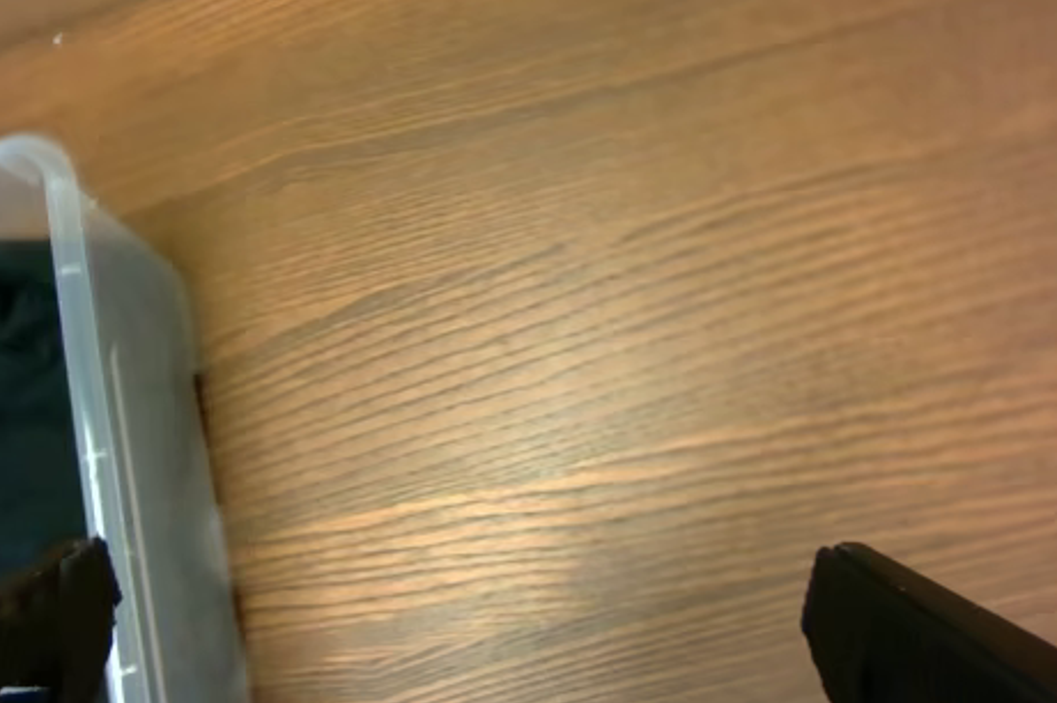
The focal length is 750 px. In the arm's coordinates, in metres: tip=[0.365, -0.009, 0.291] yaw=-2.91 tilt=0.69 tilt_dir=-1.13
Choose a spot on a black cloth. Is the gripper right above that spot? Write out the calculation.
Black cloth: pixel (3, 412)
Spot straight below the gripper: (561, 515)
Offset right in the picture ~ -0.265 m
Offset up in the picture ~ 0.045 m
Picture right, in the arm's axes = (cos(yaw), sin(yaw)) = (cos(-2.91), sin(-2.91)) = (-0.973, -0.230)
Picture up, in the arm's axes = (-sin(yaw), cos(yaw)) = (0.230, -0.973)
Move = offset right * picture right + offset up * picture up = -0.265 * (-0.973, -0.230) + 0.045 * (0.230, -0.973) = (0.268, 0.017) m
Target = tip + move = (0.365, -0.009) + (0.268, 0.017) = (0.633, 0.008) m
Distance to move = sqrt(0.268**2 + 0.017**2) = 0.269 m
Lined up (within 0.02 m)? 0.269 >= 0.02, so no
